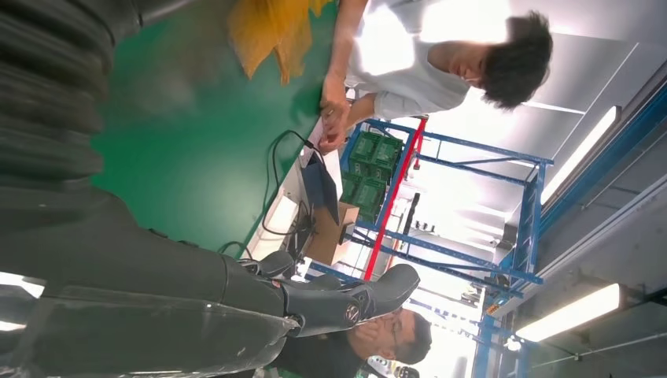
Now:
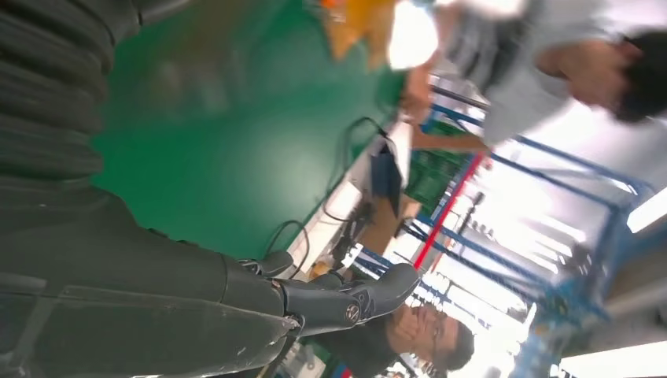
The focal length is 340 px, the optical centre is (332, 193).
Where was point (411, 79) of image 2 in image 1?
[327, 90]
